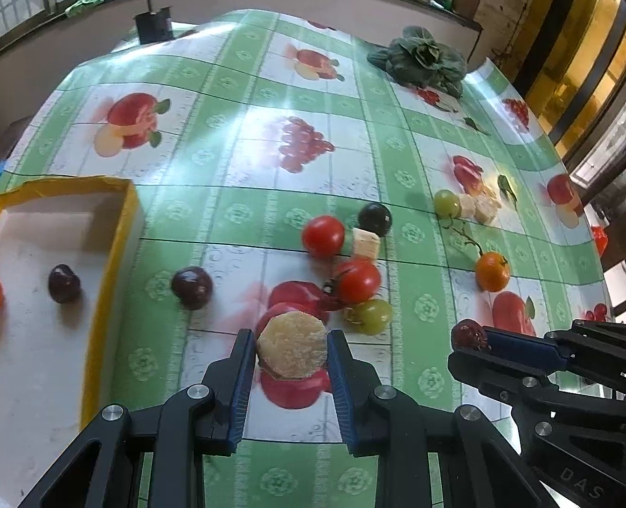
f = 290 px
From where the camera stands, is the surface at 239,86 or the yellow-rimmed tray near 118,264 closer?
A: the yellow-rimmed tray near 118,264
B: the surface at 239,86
A
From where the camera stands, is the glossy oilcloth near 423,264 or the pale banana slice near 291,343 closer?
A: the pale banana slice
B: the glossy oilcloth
A
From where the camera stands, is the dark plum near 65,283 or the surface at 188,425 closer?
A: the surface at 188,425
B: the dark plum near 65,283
A
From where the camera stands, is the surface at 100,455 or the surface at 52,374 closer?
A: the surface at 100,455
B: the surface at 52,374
A
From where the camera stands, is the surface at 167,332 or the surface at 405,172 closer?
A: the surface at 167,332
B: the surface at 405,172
A
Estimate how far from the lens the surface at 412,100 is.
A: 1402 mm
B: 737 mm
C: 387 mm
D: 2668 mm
C
